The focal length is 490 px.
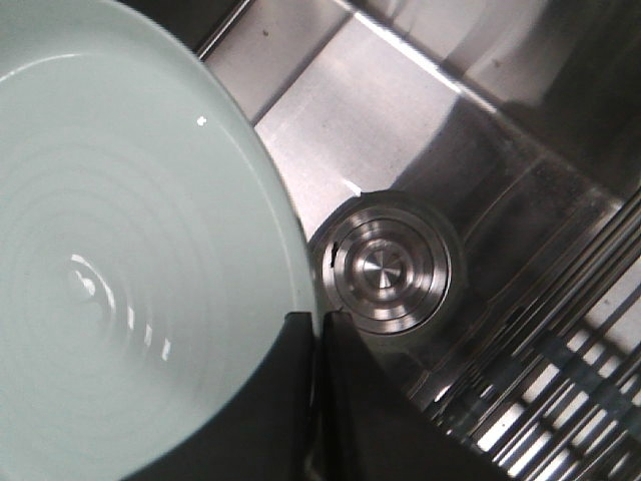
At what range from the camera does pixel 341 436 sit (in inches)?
2.94

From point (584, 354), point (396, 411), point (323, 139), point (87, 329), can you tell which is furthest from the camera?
point (323, 139)

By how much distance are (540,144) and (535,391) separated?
0.609 feet

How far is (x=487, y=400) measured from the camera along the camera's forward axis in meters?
0.229

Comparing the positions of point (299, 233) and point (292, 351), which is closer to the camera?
point (292, 351)

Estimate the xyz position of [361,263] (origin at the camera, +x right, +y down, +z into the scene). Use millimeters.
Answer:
(35, 34, 431)

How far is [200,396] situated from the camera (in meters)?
0.138

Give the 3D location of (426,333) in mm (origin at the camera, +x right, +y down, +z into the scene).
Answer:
(86, 89, 407)

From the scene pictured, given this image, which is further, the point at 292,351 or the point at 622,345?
the point at 622,345

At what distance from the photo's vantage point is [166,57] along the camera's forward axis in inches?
5.19

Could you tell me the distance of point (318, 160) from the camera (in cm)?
45.5

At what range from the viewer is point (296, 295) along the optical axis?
4.90 inches

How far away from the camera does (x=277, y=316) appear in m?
0.128

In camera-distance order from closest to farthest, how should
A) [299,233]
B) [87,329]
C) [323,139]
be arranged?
[299,233] < [87,329] < [323,139]

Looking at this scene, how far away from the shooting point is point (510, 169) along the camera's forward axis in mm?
408

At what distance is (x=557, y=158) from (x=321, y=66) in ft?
0.732

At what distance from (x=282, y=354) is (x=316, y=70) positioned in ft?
1.352

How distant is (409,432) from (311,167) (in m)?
0.393

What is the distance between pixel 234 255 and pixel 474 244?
12.39 inches

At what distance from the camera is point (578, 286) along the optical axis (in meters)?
0.289

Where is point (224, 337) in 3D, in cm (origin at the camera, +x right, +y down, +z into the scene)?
(-2.6, 3.1, 13.5)

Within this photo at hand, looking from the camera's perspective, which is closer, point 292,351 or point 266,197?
point 292,351

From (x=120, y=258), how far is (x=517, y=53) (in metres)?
0.325
